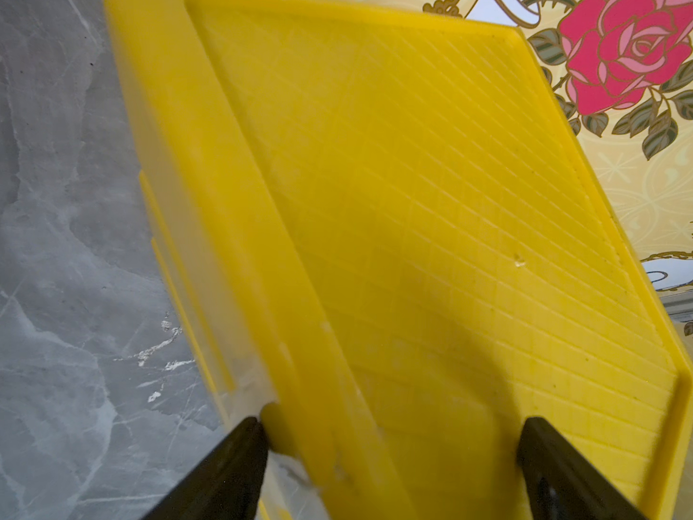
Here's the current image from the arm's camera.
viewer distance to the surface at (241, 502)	3.1 inches
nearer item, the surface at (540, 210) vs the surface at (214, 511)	the surface at (214, 511)
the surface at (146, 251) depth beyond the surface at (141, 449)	1.4 inches
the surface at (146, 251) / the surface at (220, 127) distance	9.0 inches
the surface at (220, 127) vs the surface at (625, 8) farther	the surface at (625, 8)
